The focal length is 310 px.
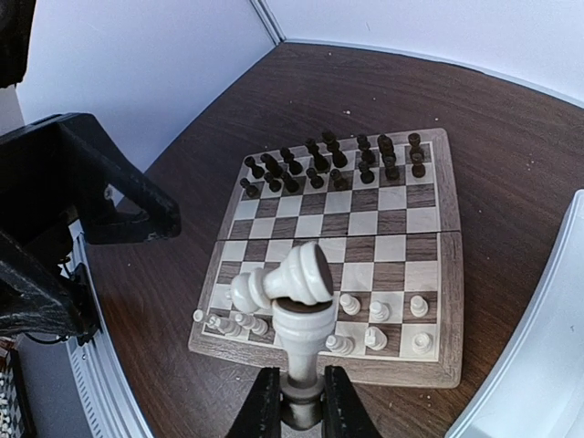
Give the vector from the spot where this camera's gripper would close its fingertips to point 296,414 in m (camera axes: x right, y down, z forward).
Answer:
(-0.002, 0.006, -0.010)

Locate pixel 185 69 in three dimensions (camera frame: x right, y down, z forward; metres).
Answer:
(-0.260, -0.344, 0.640)

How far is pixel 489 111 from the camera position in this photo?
349 mm

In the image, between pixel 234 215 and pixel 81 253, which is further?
pixel 81 253

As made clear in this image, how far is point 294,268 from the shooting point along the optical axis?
0.075 metres

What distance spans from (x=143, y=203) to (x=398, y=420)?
0.265m

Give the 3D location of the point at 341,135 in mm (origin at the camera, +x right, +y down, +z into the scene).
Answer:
(66, -117, 436)

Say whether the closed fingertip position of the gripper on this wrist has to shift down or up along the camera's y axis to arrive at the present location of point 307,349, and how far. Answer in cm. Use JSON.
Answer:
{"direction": "up", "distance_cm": 1.9}

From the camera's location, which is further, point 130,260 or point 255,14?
point 255,14

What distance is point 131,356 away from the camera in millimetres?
381

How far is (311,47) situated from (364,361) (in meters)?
0.635

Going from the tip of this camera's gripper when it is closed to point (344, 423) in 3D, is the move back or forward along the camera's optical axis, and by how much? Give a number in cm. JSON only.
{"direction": "back", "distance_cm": 3.2}

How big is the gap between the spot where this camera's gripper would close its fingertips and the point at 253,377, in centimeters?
24.5

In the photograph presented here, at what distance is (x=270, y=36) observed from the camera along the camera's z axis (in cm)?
74.2

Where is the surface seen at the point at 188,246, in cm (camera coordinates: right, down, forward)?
(-16.2, 4.6, 44.6)

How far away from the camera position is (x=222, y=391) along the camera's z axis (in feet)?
0.997

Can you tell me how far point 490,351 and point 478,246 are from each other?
4.15 inches

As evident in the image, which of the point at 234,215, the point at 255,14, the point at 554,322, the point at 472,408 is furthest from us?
the point at 255,14

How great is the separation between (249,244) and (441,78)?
1.247ft

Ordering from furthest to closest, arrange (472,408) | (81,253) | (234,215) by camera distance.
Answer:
1. (81,253)
2. (234,215)
3. (472,408)

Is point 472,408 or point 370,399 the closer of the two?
point 472,408

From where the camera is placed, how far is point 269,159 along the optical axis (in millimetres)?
385

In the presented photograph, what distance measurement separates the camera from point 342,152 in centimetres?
36.4

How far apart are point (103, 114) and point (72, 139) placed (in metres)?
0.578

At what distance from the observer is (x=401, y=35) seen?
1.595ft

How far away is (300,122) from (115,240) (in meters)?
0.404

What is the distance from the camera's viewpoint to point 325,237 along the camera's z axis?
32.7 centimetres
